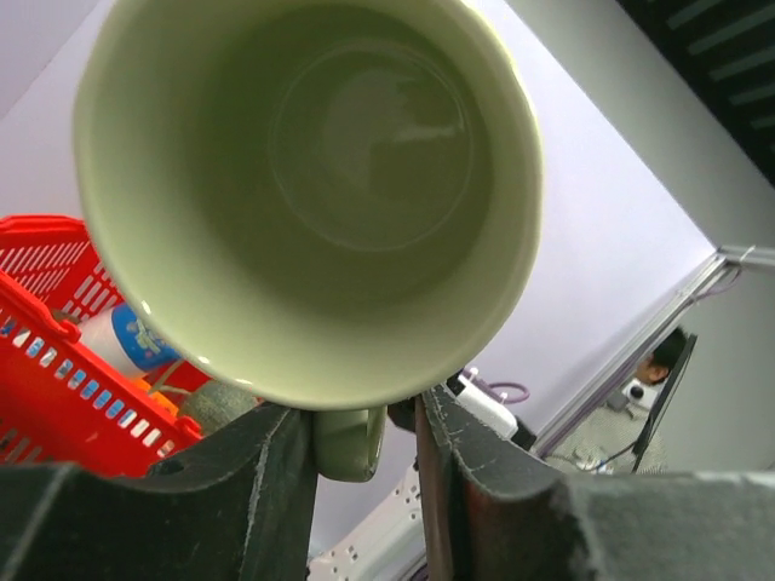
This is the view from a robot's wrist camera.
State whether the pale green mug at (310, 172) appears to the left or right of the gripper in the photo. Left
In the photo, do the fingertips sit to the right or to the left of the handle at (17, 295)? Right
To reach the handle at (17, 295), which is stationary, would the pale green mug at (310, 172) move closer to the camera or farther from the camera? Farther
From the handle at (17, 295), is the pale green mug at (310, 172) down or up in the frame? Up
